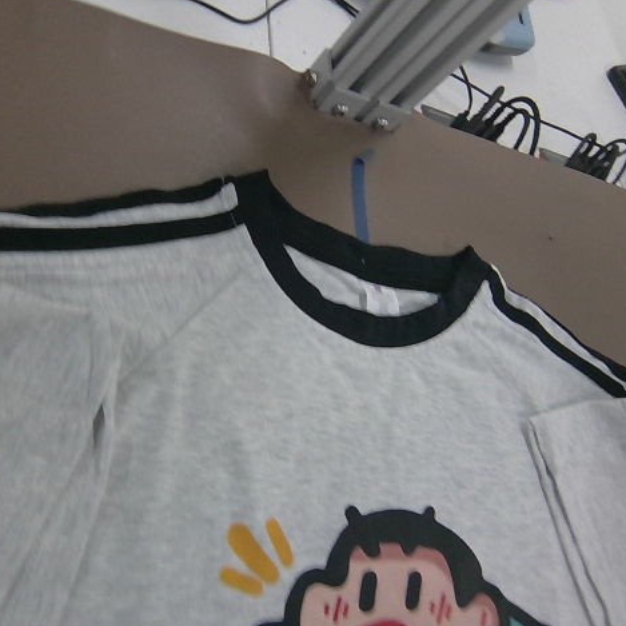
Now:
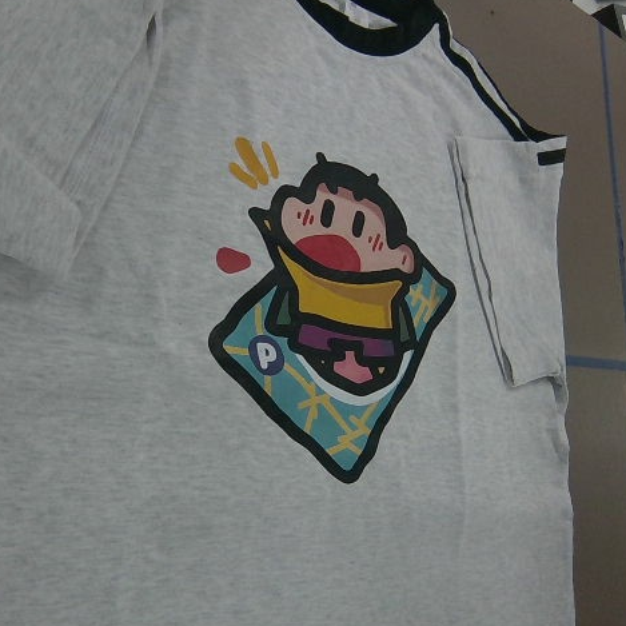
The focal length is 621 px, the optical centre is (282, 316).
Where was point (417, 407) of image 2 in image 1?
out of view
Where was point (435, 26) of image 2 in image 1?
[484, 283]
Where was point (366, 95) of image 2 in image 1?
[405, 400]
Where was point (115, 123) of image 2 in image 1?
[46, 577]
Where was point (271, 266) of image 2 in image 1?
out of view
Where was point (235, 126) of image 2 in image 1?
[227, 509]
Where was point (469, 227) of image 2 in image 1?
[565, 536]
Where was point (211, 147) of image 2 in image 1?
[193, 558]
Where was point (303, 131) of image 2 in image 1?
[325, 482]
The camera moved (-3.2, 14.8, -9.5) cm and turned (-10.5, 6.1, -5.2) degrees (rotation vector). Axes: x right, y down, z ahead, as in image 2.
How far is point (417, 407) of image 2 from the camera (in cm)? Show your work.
Match in image 1: out of view, so can't triangulate
Estimated depth ≈ 44.4 cm
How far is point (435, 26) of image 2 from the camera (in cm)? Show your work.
Match in image 1: (484, 283)
Lens distortion: small
Without the rotation = (484, 283) rotated by (10.5, -6.1, 5.2) degrees = (424, 185)
Shift in y = 185 - 26 = 159 px
Pixels from centre = 185 - 316 = -131 px
Depth = (focal length × move down - pixels from centre × move ahead) / shift = (621 × 14.8 - (-131) × (-9.5)) / 159 = (9190.8 - 1244.5) / 159 = 7946.3 / 159 = 50.0 cm
